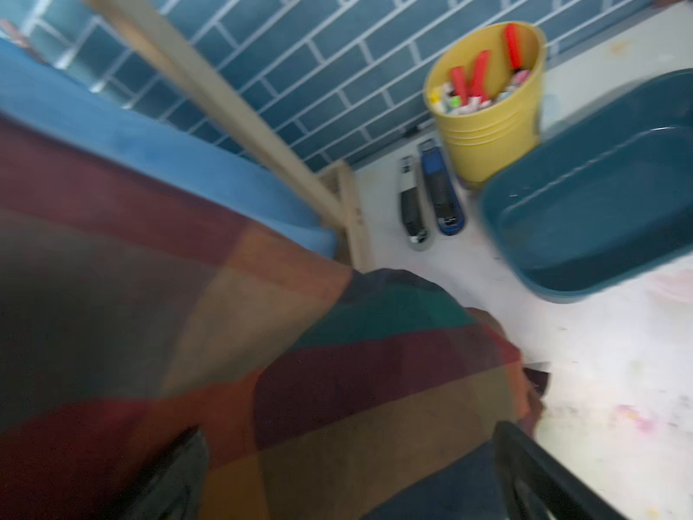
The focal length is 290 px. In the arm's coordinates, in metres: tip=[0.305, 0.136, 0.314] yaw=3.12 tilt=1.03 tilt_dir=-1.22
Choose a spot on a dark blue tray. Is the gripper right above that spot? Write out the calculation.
Dark blue tray: pixel (638, 186)
Going straight down, the gripper lands at: (487, 430)
Gap right in the picture ~ 0.205 m
Gap up in the picture ~ 0.231 m
Picture right, in the arm's axes = (cos(yaw), sin(yaw)) = (cos(3.12), sin(3.12)) = (-1.000, 0.022)
Picture up, in the arm's axes = (-sin(yaw), cos(yaw)) = (-0.022, -1.000)
Move = gap right * picture right + gap up * picture up = 0.205 * (-1.000, 0.022) + 0.231 * (-0.022, -1.000) = (-0.210, -0.226) m
New position = tip + move = (0.305, 0.136) + (-0.210, -0.226) = (0.095, -0.090) m
Distance to move = sqrt((-0.210)**2 + (-0.226)**2) = 0.309 m
Lined up (within 0.02 m)? 0.309 >= 0.02, so no
